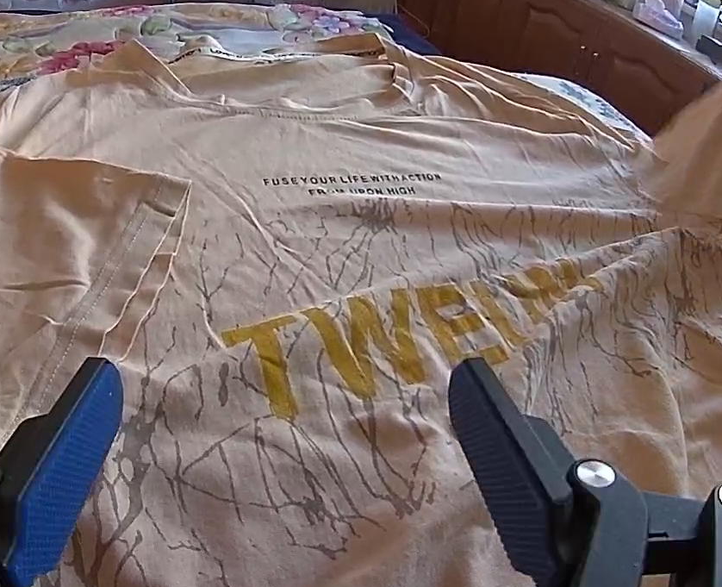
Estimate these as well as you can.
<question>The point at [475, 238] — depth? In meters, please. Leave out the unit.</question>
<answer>0.266</answer>
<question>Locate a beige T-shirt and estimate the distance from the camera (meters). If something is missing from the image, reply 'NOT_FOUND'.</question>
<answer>[298, 258], 0.230 m</answer>
